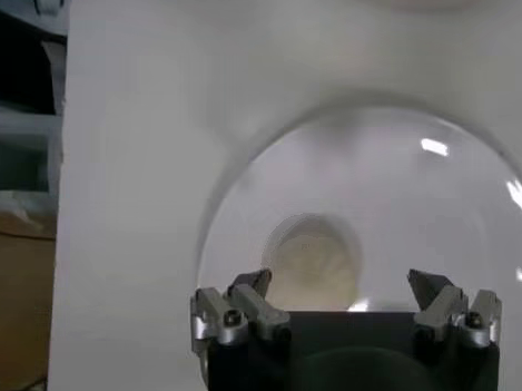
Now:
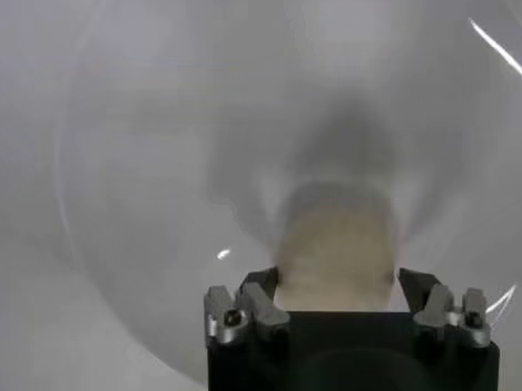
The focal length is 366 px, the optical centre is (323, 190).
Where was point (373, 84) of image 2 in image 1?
[413, 225]
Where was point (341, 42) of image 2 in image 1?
[389, 197]
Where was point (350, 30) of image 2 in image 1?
[395, 188]
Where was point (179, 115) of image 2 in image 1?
[275, 257]
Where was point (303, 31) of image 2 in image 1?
[362, 191]
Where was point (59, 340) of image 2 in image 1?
out of view
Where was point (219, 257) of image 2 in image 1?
hidden
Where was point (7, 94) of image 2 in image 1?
[150, 247]
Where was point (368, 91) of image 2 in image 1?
[410, 231]
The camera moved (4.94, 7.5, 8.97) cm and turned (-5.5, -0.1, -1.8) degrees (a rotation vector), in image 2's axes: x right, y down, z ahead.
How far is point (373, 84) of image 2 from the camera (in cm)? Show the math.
Same point in image 1: (413, 225)
Lens distortion: small
Corrected for the turn = (413, 225) rotated by (5.5, 0.1, 1.8) degrees = (413, 193)
Parallax in y = 193 − 84 = 109 px
Pixels from centre = 193 − 190 = 3 px
Depth = (focal length × move down − pixels from centre × move ahead) / parallax = (366 × 7.5 − 3 × 8.97) / 109 = (2745 − 26.91) / 109 = 2718.09 / 109 = 24.9 cm
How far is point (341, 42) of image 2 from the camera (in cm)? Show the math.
Same point in image 1: (389, 197)
Lens distortion: small
Corrected for the turn = (389, 197) rotated by (5.5, 0.1, 1.8) degrees = (390, 164)
Parallax in y = 164 − 42 = 122 px
Pixels from centre = 164 − 190 = -26 px
Depth = (focal length × move down − pixels from centre × move ahead) / parallax = (366 × 7.5 − (-26) × 8.97) / 122 = (2745 − (-233.22)) / 122 = 2978.22 / 122 = 24.4 cm
